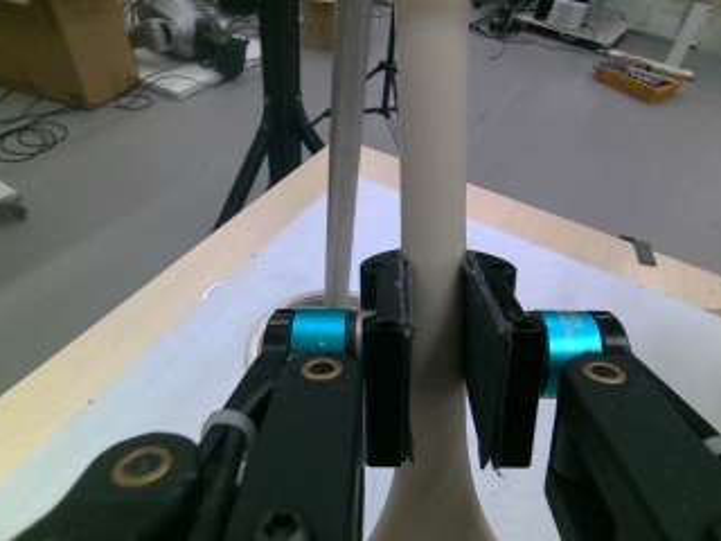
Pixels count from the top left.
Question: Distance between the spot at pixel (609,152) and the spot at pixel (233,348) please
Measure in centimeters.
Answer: 215.0 centimeters

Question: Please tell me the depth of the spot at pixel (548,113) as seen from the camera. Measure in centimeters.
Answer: 233.4 centimeters

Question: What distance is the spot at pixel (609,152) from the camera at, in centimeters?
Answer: 210.3 centimeters

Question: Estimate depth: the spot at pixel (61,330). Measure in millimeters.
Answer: 1186 millimeters

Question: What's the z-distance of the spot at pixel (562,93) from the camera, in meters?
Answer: 2.533 meters

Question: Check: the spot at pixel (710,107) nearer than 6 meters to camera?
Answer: yep

